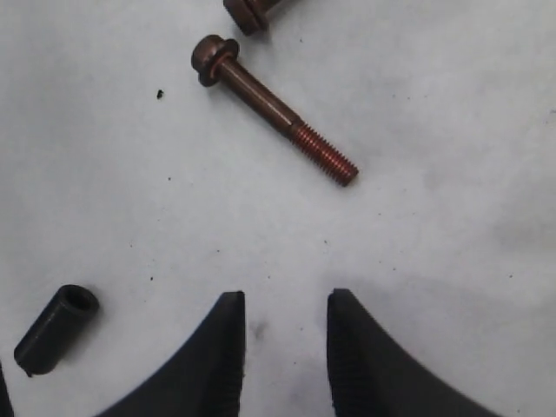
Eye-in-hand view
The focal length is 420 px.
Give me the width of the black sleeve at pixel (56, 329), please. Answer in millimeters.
18 millimeters
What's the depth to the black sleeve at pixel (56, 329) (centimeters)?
17.1 centimeters
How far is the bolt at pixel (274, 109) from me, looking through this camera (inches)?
6.1 inches
